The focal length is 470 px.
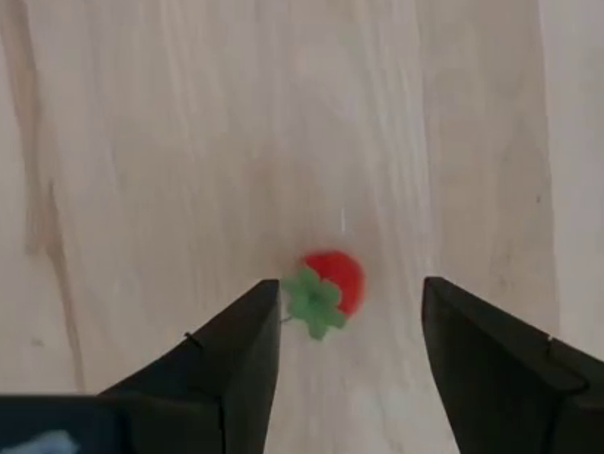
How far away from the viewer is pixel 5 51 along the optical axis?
0.173m

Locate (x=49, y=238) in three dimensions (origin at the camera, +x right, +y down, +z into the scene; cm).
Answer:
(-9.7, 0.4, 18.1)

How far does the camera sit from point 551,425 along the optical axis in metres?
0.059

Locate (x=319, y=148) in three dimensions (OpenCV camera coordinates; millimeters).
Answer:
(7, -30, 183)

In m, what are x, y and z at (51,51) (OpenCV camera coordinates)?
(-0.093, -0.065, 0.174)

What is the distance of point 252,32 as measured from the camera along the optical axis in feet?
0.581

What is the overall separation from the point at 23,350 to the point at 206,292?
0.245 ft

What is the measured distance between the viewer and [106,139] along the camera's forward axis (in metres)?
0.179

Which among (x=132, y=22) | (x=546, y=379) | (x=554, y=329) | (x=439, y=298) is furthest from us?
(x=554, y=329)

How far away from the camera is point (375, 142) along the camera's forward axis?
18.4 cm

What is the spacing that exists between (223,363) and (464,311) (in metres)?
0.045

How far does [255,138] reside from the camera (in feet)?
0.596

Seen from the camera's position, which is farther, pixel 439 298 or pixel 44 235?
pixel 44 235

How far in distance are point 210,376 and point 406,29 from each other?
15.9 centimetres

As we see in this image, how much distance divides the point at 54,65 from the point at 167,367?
15.3 cm

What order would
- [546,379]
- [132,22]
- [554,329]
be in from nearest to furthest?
1. [546,379]
2. [132,22]
3. [554,329]

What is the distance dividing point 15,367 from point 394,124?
0.580 ft

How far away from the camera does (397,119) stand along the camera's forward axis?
18.3 centimetres

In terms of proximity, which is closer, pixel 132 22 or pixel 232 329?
pixel 232 329

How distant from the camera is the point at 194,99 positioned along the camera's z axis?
0.179 m

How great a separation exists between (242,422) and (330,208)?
12.2 centimetres

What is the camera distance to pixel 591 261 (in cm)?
19.3
